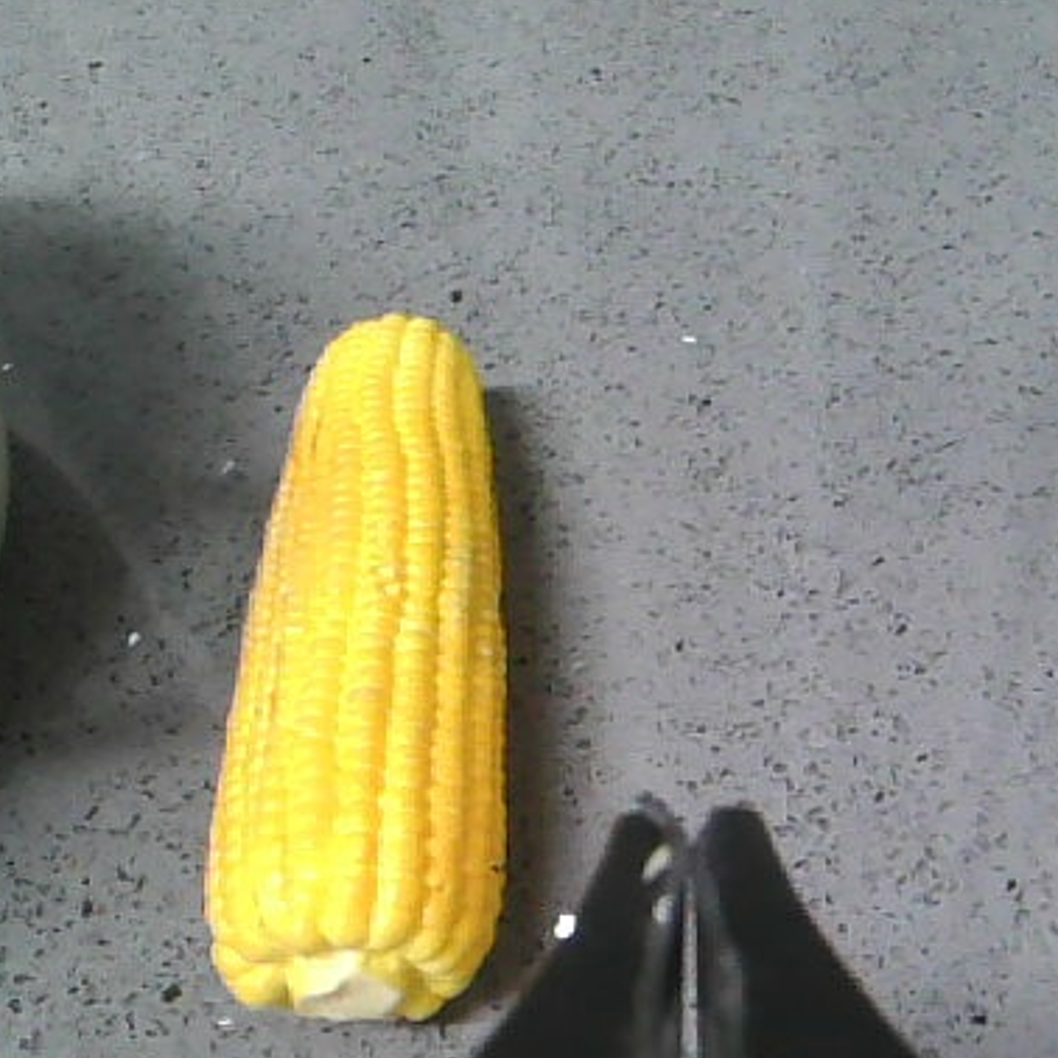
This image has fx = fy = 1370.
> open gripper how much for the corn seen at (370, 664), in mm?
49 mm
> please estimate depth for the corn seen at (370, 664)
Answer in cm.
24.8 cm
